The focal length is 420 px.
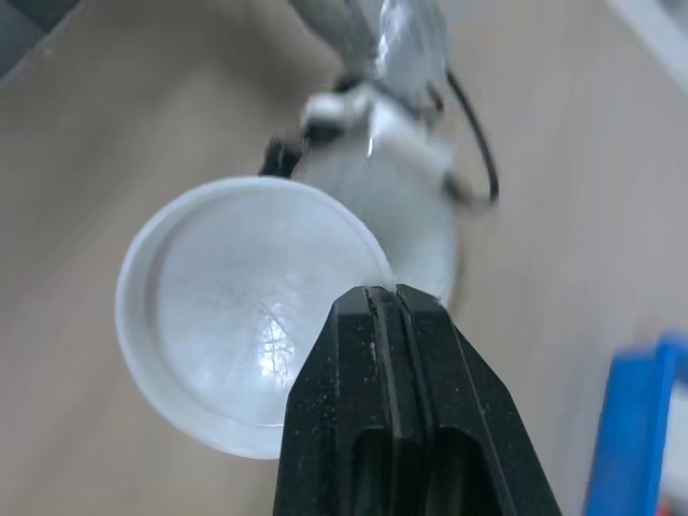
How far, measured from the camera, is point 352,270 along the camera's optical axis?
0.104m

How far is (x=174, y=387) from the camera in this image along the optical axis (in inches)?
4.07

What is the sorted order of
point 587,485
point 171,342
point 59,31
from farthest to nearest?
point 587,485
point 59,31
point 171,342

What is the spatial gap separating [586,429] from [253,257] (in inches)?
15.49

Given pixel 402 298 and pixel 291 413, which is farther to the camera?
pixel 402 298

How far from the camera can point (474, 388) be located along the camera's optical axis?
0.062m

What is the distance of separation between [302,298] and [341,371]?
0.049m

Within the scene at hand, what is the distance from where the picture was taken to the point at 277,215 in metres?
0.102

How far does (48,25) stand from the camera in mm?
238

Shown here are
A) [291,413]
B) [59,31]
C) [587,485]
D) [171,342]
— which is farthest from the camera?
[587,485]

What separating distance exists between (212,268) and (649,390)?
1.304ft

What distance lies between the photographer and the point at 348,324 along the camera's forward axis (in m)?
0.074

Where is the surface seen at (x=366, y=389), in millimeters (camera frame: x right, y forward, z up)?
(3, 61, -19)

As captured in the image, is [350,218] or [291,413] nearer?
[291,413]

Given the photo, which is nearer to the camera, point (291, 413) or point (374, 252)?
point (291, 413)

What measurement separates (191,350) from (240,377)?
0.56 inches

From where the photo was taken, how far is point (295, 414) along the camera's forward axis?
0.197 feet

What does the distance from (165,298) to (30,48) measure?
0.735 ft

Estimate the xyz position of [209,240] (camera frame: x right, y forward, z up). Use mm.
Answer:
(-34, 103, 4)

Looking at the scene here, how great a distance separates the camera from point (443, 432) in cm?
5.7

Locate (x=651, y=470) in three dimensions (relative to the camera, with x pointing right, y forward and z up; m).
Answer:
(0.230, 0.313, -0.160)

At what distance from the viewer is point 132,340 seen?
0.318 ft
